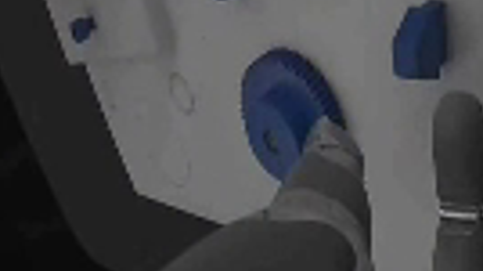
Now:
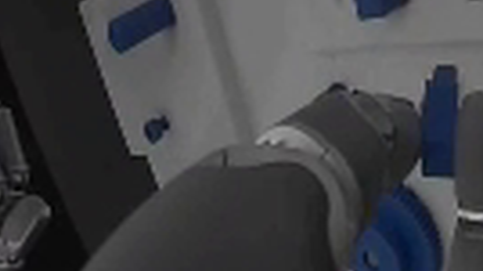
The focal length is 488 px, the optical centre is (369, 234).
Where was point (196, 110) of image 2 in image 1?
[117, 5]
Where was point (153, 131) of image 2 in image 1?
[79, 31]
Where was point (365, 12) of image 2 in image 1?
out of view
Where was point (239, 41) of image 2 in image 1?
out of view
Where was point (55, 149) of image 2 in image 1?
[11, 74]
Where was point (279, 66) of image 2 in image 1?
out of view
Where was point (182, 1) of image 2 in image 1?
out of view
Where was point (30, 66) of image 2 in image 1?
out of view
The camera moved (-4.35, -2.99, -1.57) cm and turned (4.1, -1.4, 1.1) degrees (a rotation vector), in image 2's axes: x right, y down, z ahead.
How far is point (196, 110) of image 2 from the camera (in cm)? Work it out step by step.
In image 1: (117, 5)
Lens distortion: too large to triangulate
Depth by eye ≈ 28.5 cm
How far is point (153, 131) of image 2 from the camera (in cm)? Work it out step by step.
In image 1: (79, 31)
Lens distortion: too large to triangulate
Depth by eye ≈ 30.3 cm
